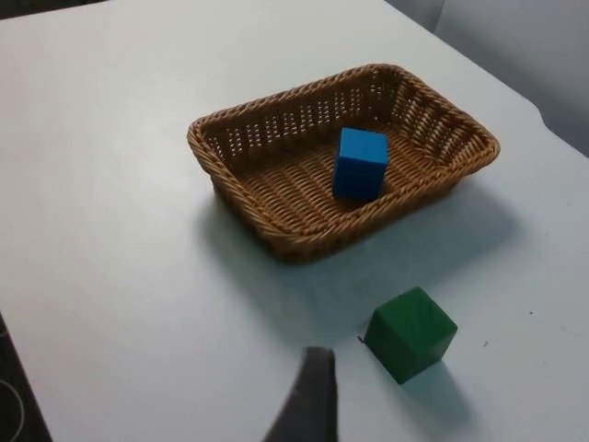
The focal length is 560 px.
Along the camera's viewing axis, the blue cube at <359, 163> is 56.6 cm out.
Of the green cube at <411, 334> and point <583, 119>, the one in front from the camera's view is the green cube at <411, 334>.
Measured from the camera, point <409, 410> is 45.9 cm away.
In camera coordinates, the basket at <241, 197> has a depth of 50.1 cm.
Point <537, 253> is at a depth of 59.8 cm.
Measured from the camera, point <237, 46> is 80.6 cm away.
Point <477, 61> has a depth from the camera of 91.0 cm.
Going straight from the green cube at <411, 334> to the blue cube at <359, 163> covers 19.6 cm.
